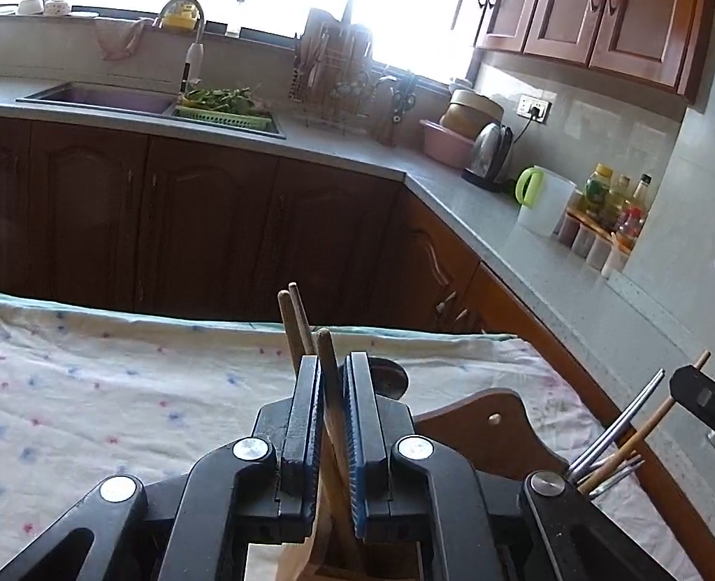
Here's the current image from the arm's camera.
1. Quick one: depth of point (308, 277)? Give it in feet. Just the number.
4.3
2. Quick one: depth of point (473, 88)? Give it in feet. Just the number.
6.0
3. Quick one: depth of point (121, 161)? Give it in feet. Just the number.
3.2
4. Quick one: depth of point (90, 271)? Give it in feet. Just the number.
3.6
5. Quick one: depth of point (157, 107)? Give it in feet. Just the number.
4.0
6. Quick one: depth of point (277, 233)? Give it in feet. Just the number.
4.0
